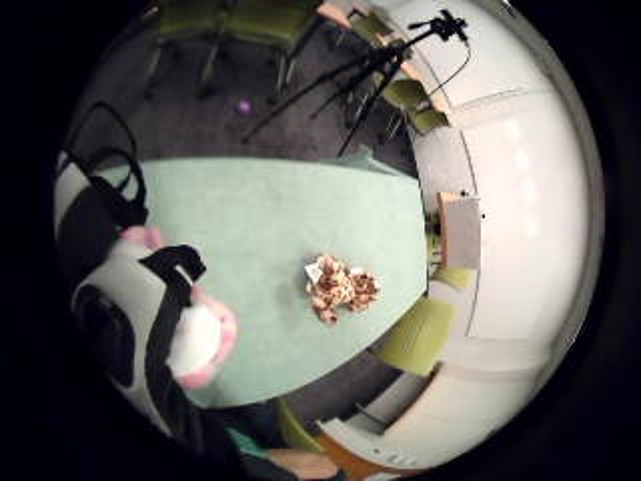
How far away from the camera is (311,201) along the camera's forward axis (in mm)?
245

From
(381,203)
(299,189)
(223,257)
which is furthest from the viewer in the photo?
(381,203)

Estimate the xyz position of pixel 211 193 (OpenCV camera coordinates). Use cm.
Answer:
(-14.4, -4.8, 15.8)

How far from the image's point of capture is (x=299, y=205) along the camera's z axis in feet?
0.763

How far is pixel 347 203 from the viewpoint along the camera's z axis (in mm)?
290

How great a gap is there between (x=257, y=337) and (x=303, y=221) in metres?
0.197

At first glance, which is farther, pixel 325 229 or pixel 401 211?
pixel 401 211

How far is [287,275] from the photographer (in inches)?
8.62

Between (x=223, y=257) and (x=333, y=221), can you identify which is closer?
(x=223, y=257)

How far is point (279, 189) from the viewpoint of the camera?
21.3 centimetres

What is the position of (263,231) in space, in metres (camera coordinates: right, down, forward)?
(-0.086, 0.000, 0.200)

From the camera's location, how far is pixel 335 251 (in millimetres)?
272

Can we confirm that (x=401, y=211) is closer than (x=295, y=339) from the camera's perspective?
No

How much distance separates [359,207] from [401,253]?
0.219 m

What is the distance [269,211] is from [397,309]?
46.3cm

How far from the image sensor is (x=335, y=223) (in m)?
0.272

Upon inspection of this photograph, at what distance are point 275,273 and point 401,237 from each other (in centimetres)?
36.2

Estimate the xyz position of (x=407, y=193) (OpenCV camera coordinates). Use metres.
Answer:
(0.270, -0.125, 0.450)

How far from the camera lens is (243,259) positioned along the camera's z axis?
18.3 cm

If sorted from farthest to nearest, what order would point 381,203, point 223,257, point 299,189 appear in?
point 381,203, point 299,189, point 223,257

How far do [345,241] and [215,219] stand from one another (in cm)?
21.8

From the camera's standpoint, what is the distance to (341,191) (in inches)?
11.09

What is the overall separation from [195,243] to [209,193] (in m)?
0.065
